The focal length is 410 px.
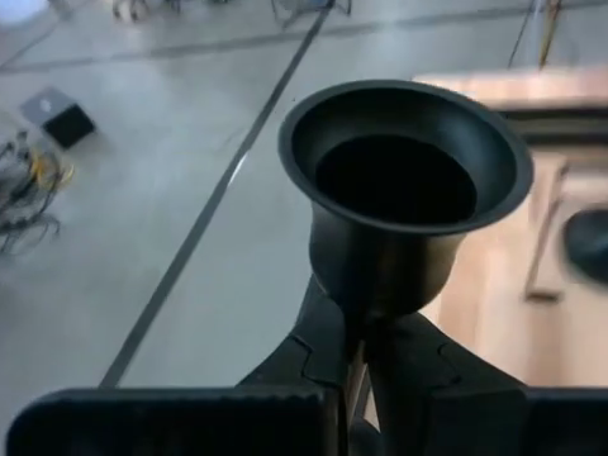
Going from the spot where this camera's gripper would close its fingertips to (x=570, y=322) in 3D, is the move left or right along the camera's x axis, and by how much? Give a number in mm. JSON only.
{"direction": "right", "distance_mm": 243}

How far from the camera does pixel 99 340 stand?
1649 mm

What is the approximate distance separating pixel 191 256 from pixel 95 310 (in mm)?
462

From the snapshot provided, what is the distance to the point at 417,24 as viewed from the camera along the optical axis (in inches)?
97.11

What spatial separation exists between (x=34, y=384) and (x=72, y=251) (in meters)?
0.678

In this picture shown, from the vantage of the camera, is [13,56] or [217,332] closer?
[217,332]

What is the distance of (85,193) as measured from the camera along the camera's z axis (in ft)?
7.706

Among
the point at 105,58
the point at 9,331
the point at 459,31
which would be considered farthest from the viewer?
the point at 105,58

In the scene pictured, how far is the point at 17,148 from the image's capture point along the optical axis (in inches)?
108.50

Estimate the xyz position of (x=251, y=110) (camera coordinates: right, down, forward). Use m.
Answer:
(-0.302, -0.675, 2.385)

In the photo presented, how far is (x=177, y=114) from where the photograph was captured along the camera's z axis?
262.4 cm

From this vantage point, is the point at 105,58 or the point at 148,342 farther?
the point at 105,58

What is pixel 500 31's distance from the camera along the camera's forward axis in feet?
7.090

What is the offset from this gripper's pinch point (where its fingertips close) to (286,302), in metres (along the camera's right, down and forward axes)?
(-0.075, 0.247, 1.371)

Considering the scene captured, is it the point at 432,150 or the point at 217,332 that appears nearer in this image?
the point at 432,150

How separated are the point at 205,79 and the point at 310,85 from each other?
33.79 inches

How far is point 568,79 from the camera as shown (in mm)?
590

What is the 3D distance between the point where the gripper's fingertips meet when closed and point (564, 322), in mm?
370

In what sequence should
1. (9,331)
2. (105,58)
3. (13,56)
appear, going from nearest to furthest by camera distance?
(9,331) < (105,58) < (13,56)

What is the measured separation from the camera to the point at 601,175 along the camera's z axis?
1.562 ft

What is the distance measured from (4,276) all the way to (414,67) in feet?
7.758

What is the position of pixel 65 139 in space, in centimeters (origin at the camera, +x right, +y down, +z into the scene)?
(-156.3, -57.6, 273.0)

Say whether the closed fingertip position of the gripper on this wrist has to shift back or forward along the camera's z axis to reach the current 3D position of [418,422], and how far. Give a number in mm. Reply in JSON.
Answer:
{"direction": "back", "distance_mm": 46}

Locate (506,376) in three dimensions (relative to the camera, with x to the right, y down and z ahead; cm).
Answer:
(3.1, 2.3, 6.1)

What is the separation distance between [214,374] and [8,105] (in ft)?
10.375

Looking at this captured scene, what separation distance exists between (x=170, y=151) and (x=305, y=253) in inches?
48.24

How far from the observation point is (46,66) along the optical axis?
385.8cm
